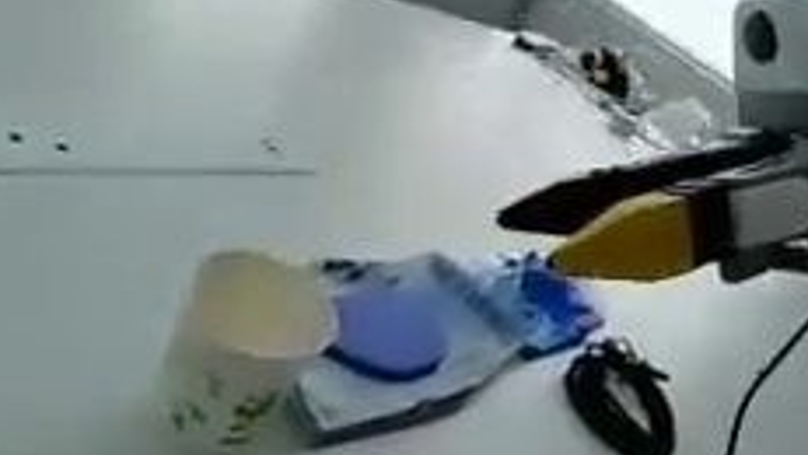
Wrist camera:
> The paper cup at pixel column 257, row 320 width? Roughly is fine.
It's about 5 centimeters across.
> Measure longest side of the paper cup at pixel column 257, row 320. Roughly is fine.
Roughly 10 centimeters.
